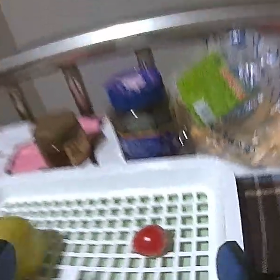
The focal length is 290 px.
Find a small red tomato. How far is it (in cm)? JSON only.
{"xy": [149, 240], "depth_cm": 24.2}
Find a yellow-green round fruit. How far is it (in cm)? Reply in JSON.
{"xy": [30, 245], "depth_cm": 25.6}
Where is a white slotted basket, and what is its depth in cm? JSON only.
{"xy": [229, 190], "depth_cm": 25.6}
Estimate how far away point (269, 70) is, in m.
0.26
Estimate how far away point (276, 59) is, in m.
0.25
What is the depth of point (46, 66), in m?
0.52
